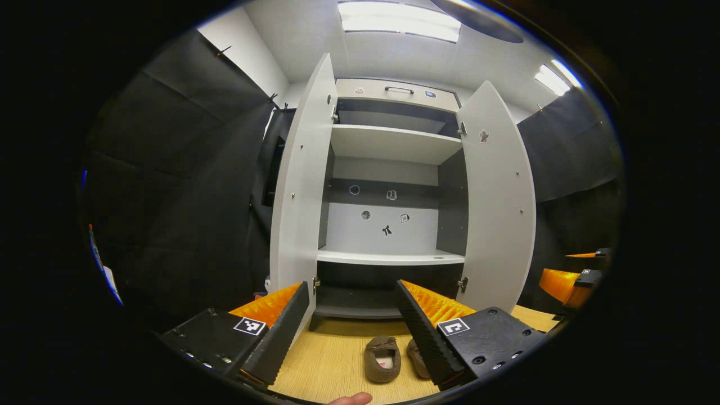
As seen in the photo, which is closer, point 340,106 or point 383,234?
point 340,106

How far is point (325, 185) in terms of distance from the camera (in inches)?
24.98

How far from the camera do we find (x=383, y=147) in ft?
2.155

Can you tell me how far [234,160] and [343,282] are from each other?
2.872 feet

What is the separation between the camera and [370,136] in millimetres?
570

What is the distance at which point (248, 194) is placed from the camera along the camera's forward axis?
894 millimetres

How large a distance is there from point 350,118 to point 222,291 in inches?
44.12

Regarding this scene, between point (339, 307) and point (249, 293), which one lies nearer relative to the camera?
point (339, 307)

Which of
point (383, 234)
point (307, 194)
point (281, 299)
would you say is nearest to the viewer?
point (281, 299)

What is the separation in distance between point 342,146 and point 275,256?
1.914 feet

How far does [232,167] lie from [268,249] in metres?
0.561

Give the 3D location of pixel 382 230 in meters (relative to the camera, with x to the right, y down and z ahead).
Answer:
(0.104, 0.123, 0.766)

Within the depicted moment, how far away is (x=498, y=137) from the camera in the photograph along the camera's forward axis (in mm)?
315

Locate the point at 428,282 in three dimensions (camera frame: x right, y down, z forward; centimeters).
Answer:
(32.0, 40.1, 70.7)

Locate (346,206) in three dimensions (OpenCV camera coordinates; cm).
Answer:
(-5.4, 0.7, 77.1)

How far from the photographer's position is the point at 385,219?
30.34 inches

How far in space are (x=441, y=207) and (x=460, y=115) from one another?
439mm

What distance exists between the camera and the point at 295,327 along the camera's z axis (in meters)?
0.095

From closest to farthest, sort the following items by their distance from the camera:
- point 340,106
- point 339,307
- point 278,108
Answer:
point 339,307 < point 340,106 < point 278,108

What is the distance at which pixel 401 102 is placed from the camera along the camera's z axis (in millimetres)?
544

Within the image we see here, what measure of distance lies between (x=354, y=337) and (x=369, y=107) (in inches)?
36.44

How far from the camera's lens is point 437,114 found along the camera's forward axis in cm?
57.2
